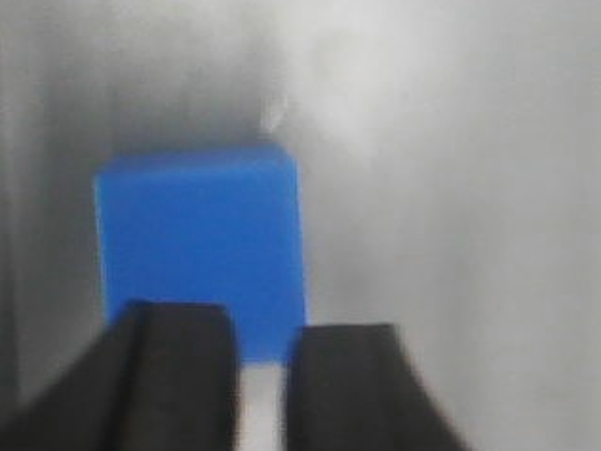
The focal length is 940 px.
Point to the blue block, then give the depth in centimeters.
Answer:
(200, 254), 15.6 centimeters

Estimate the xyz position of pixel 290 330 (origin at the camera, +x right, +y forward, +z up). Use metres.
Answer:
(-0.002, 0.160, -0.018)

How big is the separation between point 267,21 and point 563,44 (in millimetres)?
62

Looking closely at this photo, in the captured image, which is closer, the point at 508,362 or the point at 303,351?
the point at 303,351

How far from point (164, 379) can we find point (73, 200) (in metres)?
0.098

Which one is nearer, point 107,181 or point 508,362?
point 107,181

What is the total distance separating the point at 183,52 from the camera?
184mm

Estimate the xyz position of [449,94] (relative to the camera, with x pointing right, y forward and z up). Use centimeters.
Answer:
(3.1, 19.4, 2.7)

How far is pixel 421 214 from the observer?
197mm

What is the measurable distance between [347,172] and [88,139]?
0.174ft

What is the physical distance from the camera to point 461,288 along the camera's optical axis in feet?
0.663

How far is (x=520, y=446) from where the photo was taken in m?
0.211

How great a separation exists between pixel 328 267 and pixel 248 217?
0.143 ft

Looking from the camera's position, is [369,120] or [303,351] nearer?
[303,351]

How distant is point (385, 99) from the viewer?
192 mm

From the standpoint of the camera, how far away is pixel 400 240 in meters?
0.198

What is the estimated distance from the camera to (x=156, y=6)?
182mm

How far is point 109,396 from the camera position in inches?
3.56
